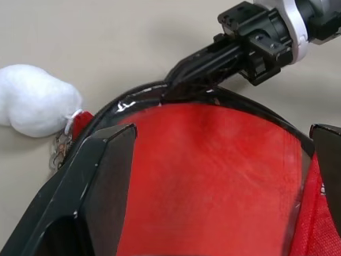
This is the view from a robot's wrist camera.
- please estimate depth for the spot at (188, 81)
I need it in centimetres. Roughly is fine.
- roughly 24 cm
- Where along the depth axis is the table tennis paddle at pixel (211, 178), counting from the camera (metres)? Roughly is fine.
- roughly 0.23 m
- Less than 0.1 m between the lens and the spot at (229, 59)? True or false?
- false
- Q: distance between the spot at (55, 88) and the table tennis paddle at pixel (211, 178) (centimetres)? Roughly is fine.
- roughly 13 cm
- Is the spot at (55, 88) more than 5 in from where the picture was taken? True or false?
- true
